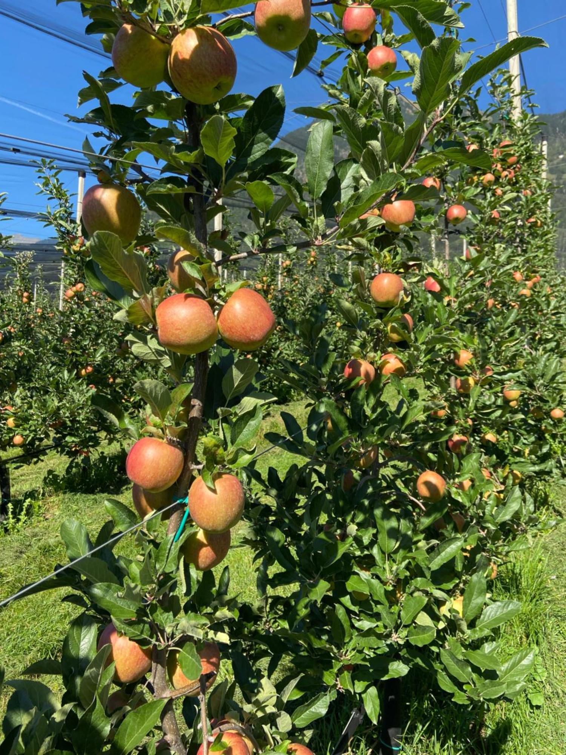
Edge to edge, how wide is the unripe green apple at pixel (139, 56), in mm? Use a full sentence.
The width across the unripe green apple at pixel (139, 56) works out to 74 mm.
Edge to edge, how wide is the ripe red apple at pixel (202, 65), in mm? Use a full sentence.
The width across the ripe red apple at pixel (202, 65) works out to 72 mm.
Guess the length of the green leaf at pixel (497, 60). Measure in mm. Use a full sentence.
The length of the green leaf at pixel (497, 60) is about 100 mm.
